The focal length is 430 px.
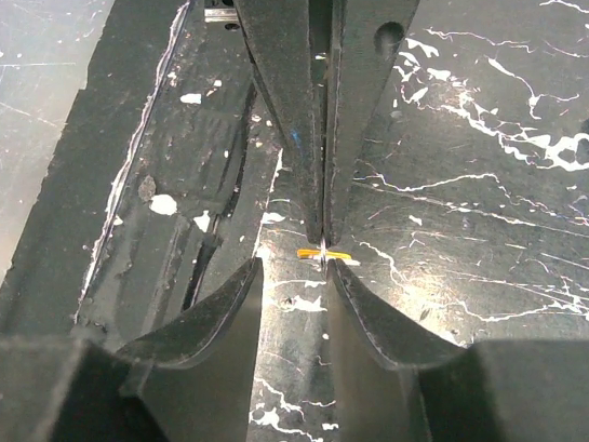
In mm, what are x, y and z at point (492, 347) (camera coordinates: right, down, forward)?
(16, 10, 33)

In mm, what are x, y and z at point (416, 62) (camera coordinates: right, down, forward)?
(81, -105, 276)

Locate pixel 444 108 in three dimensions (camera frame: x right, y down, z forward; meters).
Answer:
(0.096, -0.072, 0.267)

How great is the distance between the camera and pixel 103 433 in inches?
1.48

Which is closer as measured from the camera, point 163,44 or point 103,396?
point 103,396

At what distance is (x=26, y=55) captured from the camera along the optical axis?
305 millimetres

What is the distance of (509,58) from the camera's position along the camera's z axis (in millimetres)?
271

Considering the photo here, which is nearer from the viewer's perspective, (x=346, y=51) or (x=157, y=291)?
(x=346, y=51)

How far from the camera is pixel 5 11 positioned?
0.317 meters

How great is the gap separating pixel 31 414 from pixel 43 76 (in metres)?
0.335

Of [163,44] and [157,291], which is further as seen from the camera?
[163,44]

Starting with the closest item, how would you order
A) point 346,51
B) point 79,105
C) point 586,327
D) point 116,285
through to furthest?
point 346,51 → point 586,327 → point 116,285 → point 79,105

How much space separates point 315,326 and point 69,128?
0.212 metres

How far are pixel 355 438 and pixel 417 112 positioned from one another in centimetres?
22.7

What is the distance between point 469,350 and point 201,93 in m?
0.283

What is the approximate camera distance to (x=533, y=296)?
0.238 metres

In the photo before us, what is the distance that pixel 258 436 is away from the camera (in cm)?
23.5

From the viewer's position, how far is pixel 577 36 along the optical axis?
27.0cm

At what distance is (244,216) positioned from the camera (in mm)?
267

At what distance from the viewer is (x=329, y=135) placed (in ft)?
0.434

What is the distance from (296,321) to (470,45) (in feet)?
0.691

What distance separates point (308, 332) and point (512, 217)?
0.452ft

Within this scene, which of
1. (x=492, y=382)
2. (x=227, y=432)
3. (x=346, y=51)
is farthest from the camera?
(x=346, y=51)
